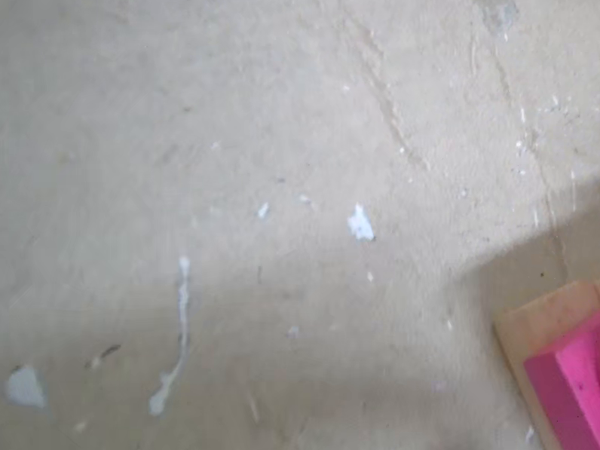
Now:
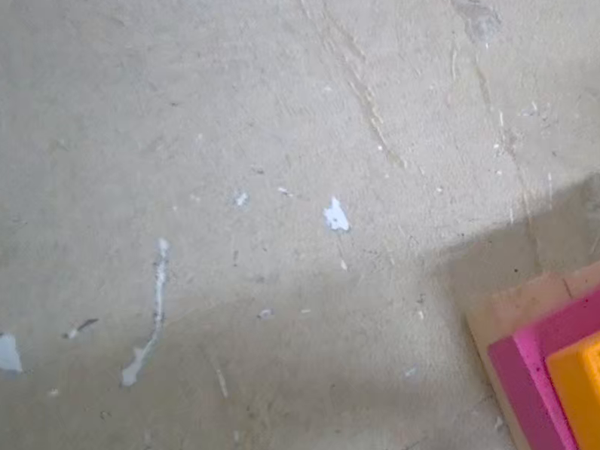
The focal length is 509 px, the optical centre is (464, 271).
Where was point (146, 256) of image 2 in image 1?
[167, 276]
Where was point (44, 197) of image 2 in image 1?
[55, 216]
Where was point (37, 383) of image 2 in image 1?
[61, 417]
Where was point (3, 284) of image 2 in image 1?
[18, 313]
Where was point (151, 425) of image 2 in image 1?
out of view
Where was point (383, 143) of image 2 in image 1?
[405, 145]
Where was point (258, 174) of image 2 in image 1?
[279, 183]
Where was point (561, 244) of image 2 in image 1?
[585, 245]
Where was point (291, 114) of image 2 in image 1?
[309, 117]
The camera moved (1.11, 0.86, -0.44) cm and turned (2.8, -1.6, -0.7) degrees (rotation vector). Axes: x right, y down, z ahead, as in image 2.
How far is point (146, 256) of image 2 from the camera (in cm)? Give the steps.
Match in image 1: (167, 276)
Lens distortion: small
Corrected for the turn = (167, 276) rotated by (-2.8, 1.6, 0.7) degrees = (185, 297)
Parallax in y = 297 - 256 = 41 px
Pixels from centre = 297 - 271 = 26 px
Depth = (focal length * move down - pixels from centre * move ahead) / parallax = (509 * 0.86 - 26 * (-0.44)) / 41 = (437.74 - (-11.44)) / 41 = 449.18 / 41 = 11.0 cm
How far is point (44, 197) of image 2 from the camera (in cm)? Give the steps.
Match in image 1: (55, 216)
Lens distortion: small
Corrected for the turn = (55, 216) rotated by (-2.8, 1.6, 0.7) degrees = (80, 237)
Parallax in y = 237 - 197 = 40 px
Pixels from centre = 237 - 271 = -34 px
Depth = (focal length * move down - pixels from centre * move ahead) / parallax = (509 * 0.86 - (-34) * (-0.44)) / 40 = (437.74 - 14.96) / 40 = 422.78 / 40 = 10.6 cm
